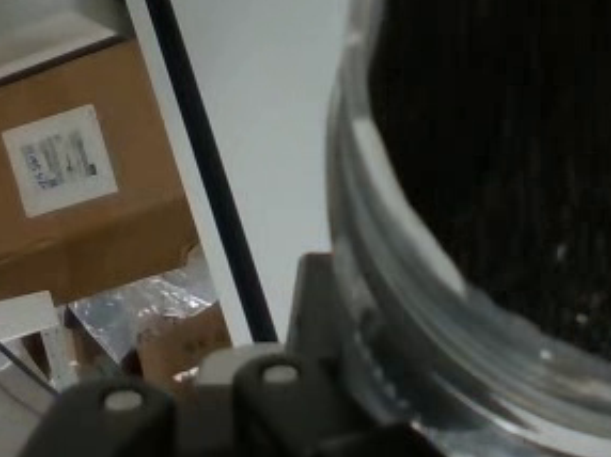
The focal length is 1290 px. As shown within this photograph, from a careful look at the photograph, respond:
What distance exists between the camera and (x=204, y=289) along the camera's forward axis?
4.602 ft

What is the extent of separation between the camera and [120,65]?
130.4cm

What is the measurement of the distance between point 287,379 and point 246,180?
814 millimetres

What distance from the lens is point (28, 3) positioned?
1214 mm

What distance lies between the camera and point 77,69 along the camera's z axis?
131.5 cm

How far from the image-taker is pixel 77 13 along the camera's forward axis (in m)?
1.220

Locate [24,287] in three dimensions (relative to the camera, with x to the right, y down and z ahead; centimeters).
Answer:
(-29.9, 6.2, 139.6)

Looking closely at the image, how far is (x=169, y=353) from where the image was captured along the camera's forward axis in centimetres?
146.4

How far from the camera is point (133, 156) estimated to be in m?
1.329

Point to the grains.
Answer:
[592, 69]

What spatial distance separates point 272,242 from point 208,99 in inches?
4.57

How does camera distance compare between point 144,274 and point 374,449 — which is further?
point 144,274

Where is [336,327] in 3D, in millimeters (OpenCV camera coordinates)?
(4, 12, 159)

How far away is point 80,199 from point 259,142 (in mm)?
458

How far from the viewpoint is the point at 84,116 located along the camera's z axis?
132.9 cm

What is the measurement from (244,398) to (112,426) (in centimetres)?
1.5
